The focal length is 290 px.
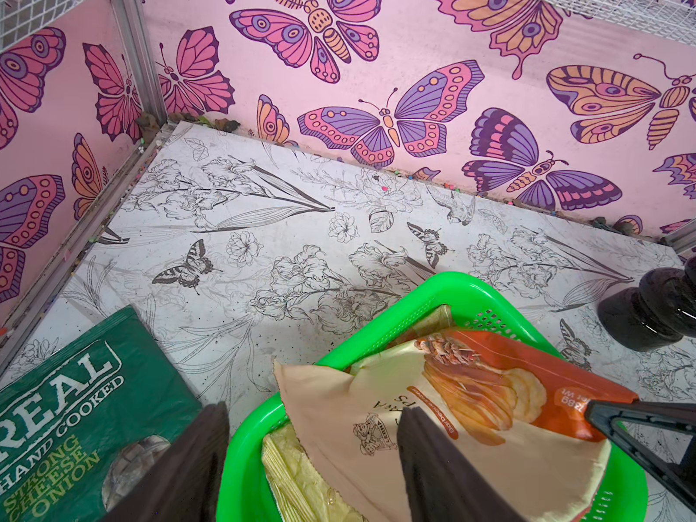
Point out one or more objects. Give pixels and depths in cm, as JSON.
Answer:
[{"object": "dark green bag", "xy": [47, 406], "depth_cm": 26.8}]

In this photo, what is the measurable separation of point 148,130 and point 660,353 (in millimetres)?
994

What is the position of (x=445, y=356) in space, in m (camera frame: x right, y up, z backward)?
(0.092, -0.086, -0.297)

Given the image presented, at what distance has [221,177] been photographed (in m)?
0.500

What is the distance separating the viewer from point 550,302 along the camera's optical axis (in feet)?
1.788

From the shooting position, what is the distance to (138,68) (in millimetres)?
481

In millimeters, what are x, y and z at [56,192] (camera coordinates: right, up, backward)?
(-426, 93, -381)

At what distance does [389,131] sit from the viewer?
577 millimetres

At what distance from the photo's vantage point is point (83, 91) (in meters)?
0.394

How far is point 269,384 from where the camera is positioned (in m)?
0.353

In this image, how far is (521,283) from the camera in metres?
0.552

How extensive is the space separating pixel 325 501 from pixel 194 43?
626 millimetres

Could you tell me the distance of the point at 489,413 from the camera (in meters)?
0.252

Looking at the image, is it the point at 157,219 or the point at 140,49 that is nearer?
the point at 157,219

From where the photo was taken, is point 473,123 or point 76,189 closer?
point 76,189

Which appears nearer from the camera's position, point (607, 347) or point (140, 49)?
point (140, 49)

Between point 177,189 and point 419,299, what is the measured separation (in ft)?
1.362

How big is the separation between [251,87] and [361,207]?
11.38 inches
